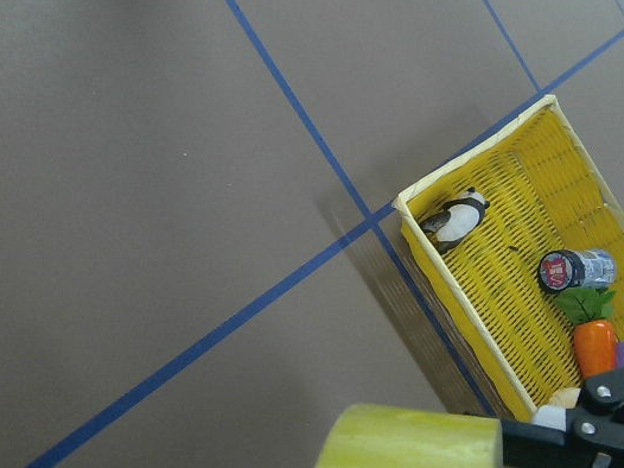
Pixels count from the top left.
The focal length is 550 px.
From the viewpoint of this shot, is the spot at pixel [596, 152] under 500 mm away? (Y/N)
N

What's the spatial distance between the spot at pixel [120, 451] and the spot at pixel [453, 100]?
Best guess: 514 mm.

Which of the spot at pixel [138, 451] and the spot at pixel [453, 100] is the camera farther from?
The spot at pixel [453, 100] is farther.

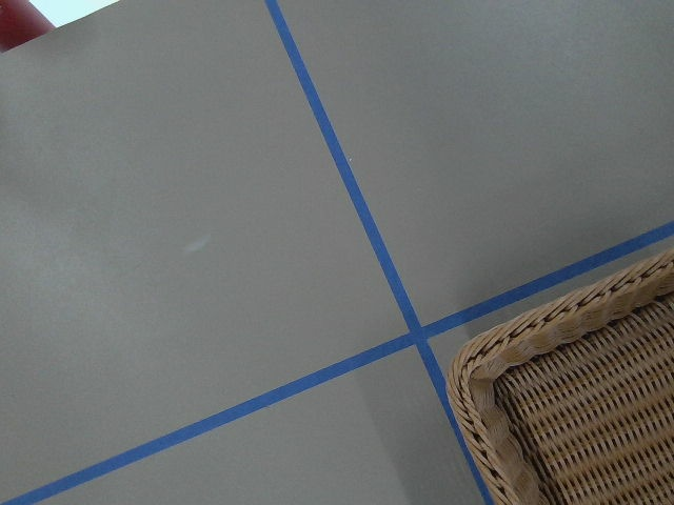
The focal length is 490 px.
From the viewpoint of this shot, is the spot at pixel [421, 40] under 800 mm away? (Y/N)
Y

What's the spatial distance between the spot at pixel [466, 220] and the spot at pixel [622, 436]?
Best guess: 197 mm.

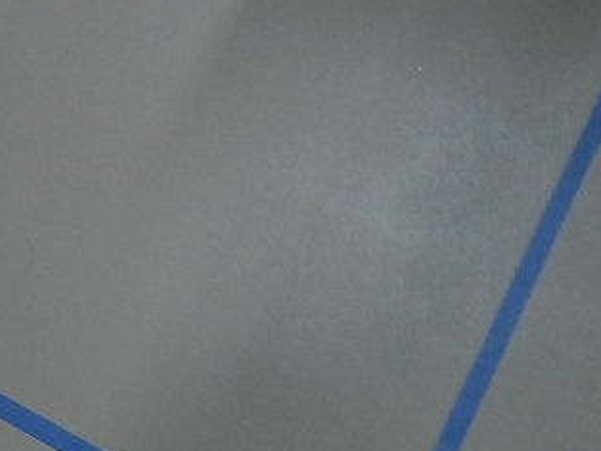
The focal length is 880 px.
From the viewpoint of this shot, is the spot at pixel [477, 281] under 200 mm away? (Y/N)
N

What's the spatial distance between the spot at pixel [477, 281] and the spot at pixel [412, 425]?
Best guess: 75 mm.

